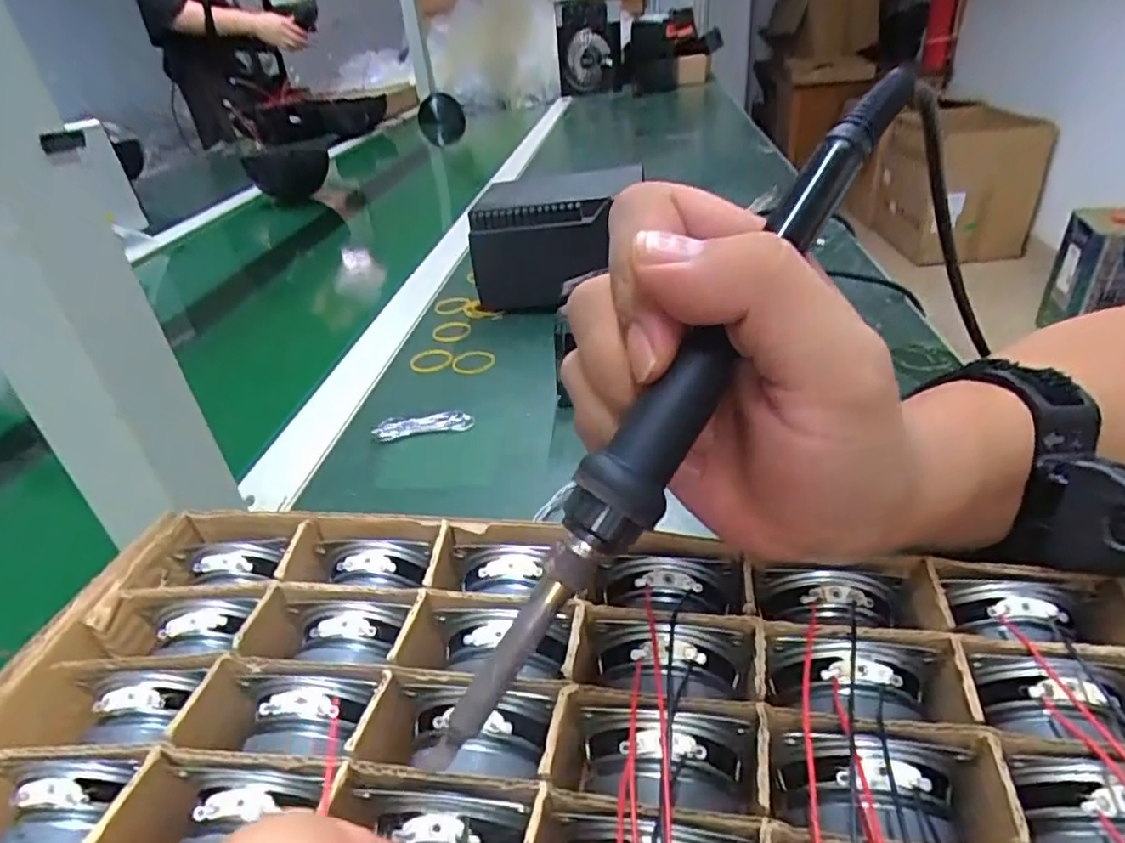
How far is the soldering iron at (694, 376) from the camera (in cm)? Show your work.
Opposite edges: (831, 132), (450, 761)
Physical size parallel to the image plane ≈ 17.6 cm
Apparent size = √((831 - 450)² + (761 - 132)²) = 735 px
Focal length ≈ 640 px
Depth = focal length × physical size / apparent size = 640 × 17.6 / 735 = 15.3 cm
